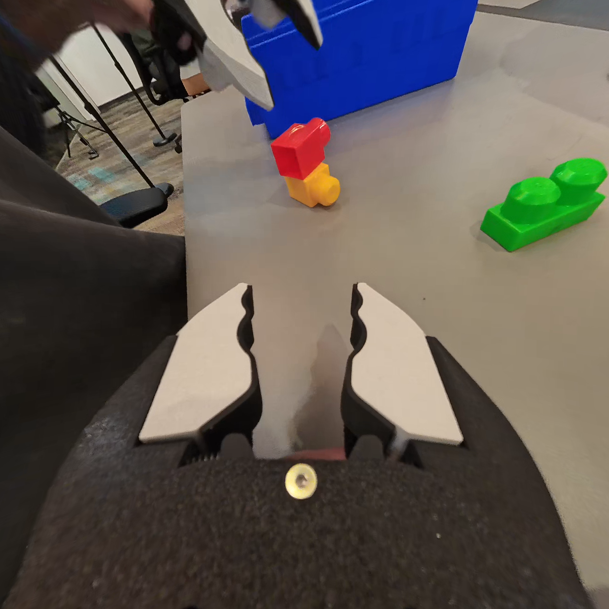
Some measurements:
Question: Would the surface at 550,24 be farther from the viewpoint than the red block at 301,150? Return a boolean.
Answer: true

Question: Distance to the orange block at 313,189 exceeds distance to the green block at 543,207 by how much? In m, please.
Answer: 0.087 meters

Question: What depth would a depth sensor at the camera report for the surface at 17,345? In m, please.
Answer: 0.146 meters

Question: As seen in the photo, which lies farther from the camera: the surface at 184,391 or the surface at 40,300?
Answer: the surface at 40,300

